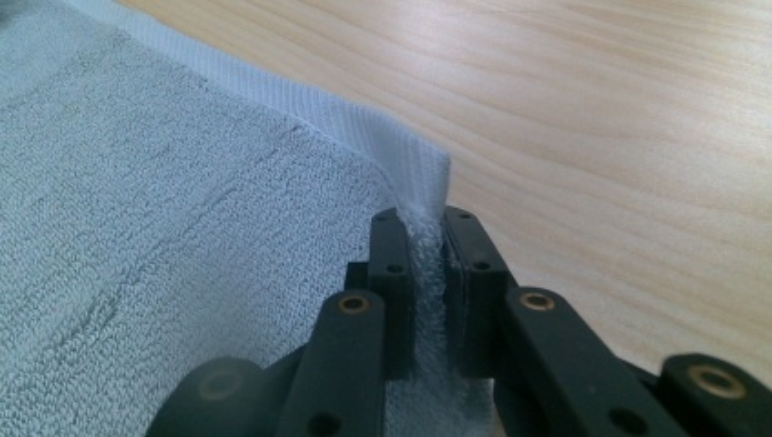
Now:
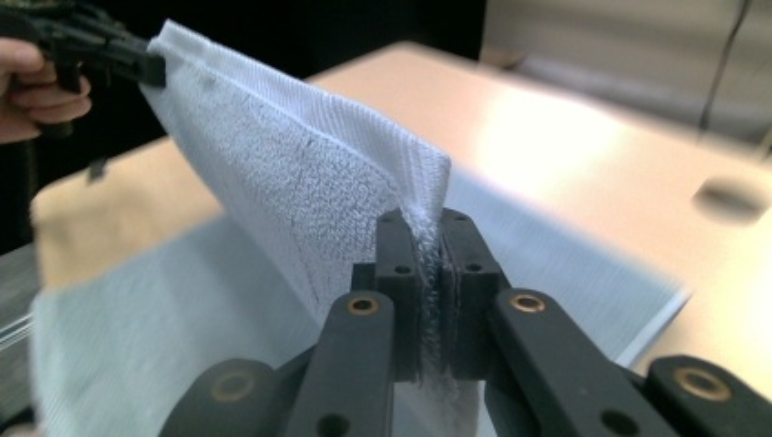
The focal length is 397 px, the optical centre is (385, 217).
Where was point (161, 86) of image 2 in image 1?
moved
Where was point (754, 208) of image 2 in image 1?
out of view
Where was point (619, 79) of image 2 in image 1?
out of view
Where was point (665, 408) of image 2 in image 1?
on the gripper
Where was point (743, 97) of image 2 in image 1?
out of view
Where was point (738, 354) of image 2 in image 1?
out of view
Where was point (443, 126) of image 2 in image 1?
out of view
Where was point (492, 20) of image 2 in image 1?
out of view
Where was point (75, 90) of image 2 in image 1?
out of view
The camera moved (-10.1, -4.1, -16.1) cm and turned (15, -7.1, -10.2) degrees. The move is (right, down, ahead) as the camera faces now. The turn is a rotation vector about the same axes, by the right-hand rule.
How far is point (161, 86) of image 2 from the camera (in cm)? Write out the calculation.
Same point in image 1: it moved, so can't triangulate
Estimated depth ≈ 28.8 cm
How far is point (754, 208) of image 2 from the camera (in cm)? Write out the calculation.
Same point in image 1: out of view, so can't triangulate
Estimated depth ≈ 34.0 cm
